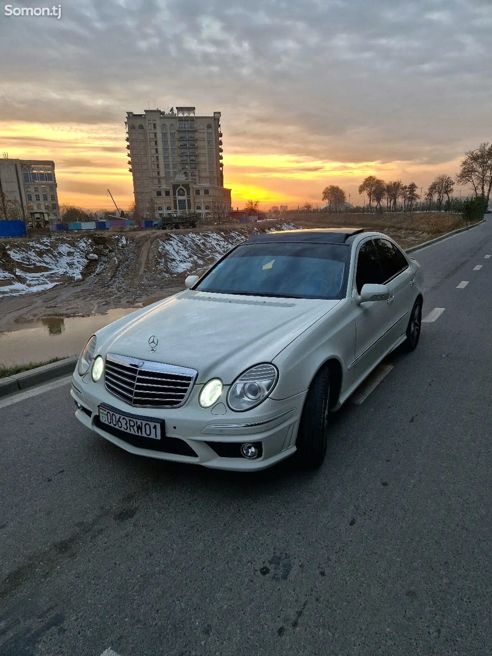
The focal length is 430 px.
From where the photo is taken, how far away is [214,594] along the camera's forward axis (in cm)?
210

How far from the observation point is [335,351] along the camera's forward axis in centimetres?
321

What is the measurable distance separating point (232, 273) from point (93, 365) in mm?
1702

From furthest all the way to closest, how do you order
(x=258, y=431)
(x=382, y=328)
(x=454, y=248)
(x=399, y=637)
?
(x=454, y=248), (x=382, y=328), (x=258, y=431), (x=399, y=637)

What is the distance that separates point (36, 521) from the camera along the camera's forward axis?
2.64 meters

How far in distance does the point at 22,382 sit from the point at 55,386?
35 cm

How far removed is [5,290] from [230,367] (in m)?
18.5

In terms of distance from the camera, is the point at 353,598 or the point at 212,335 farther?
the point at 212,335

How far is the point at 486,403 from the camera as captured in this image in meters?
4.10

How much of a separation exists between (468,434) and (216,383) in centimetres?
226

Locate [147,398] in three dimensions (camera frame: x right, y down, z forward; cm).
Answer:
(-62, 44, 273)

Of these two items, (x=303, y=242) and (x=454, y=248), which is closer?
(x=303, y=242)

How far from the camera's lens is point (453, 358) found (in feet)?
17.5

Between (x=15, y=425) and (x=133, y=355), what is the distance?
5.85ft

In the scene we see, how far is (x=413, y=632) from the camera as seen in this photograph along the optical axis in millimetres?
1883

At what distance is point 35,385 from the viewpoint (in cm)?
482

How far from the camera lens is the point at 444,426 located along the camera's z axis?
3.67 m

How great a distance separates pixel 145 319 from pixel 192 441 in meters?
1.31

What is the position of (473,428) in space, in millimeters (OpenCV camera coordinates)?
(1917, 847, 3631)

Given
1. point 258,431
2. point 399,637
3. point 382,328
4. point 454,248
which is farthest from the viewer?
point 454,248

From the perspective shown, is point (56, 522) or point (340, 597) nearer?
point (340, 597)

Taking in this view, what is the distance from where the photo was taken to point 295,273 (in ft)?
13.0

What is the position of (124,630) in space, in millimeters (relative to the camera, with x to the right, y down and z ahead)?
(-544, 1359, 1938)
